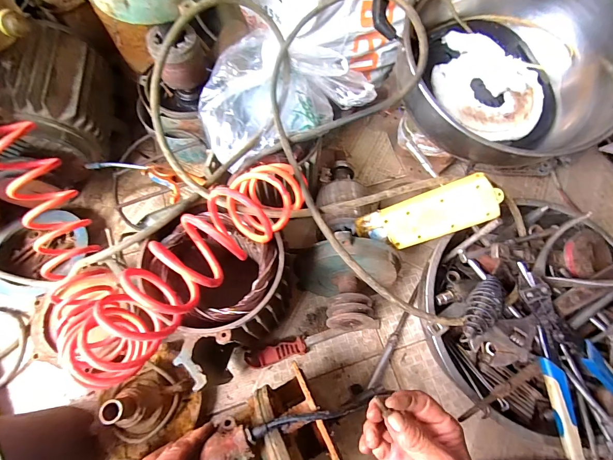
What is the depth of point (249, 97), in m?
0.452
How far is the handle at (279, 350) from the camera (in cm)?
51.1
